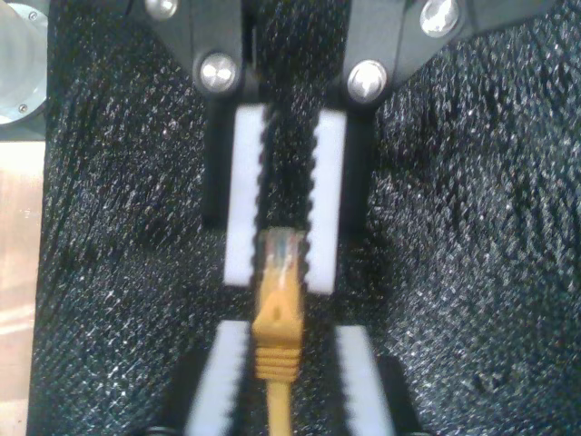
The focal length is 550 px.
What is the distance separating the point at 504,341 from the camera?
0.402m

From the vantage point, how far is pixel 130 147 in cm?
44.7

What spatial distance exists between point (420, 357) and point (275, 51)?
0.258 m

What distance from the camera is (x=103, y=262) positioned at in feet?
1.459

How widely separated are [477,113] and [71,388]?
14.83 inches

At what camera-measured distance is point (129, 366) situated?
1.413ft

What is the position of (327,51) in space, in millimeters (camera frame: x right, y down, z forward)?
(23, -128, 432)

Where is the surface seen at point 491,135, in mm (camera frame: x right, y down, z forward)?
(145, -60, 416)

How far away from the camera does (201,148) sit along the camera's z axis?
1.443 feet

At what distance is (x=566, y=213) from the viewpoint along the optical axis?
40.6 centimetres

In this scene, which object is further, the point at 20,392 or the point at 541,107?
the point at 20,392

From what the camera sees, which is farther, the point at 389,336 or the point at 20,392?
the point at 20,392

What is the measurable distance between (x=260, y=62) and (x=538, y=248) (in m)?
0.253

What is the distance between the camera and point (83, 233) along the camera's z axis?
0.449 m

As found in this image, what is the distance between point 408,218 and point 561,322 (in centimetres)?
13.1

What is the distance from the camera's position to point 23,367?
472mm

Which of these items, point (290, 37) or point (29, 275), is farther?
point (29, 275)

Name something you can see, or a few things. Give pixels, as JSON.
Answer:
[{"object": "plug", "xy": [282, 250]}, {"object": "orange ribbed boot", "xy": [277, 337]}]
